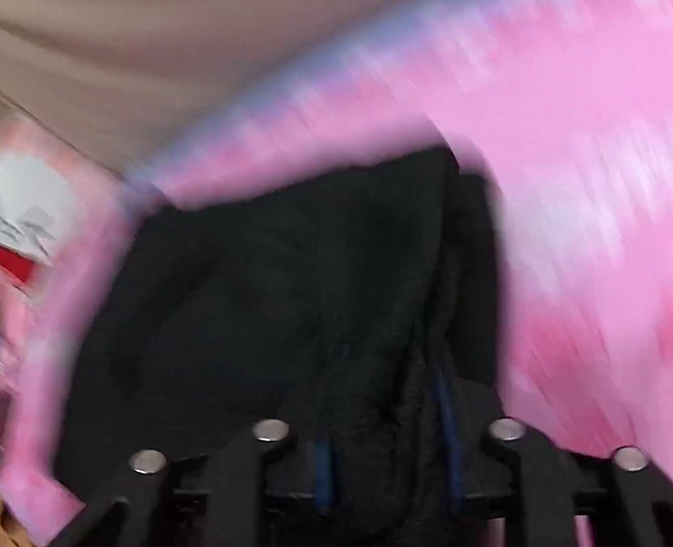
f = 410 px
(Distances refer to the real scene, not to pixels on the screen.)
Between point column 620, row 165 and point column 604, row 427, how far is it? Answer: 130 millimeters
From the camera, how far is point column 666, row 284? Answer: 125 millimeters
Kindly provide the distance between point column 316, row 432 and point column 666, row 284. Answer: 143 millimeters
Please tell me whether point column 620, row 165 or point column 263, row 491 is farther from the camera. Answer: point column 620, row 165
